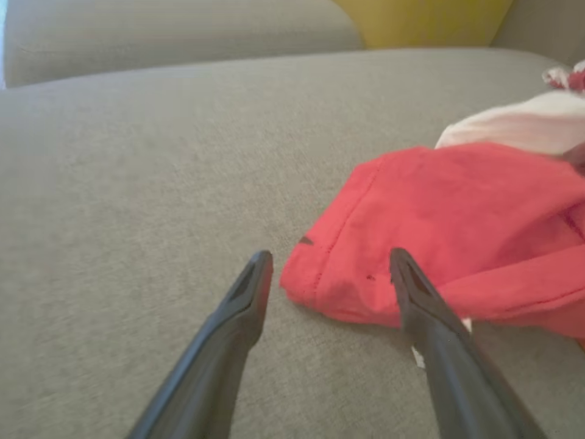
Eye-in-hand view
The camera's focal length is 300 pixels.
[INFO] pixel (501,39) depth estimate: 24.7 inches.
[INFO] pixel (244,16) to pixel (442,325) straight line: 21.3 inches.
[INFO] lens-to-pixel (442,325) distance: 2.7 inches.
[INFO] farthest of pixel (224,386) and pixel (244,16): Pixel (244,16).
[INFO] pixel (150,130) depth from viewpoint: 8.7 inches.
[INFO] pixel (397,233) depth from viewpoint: 6.1 inches.
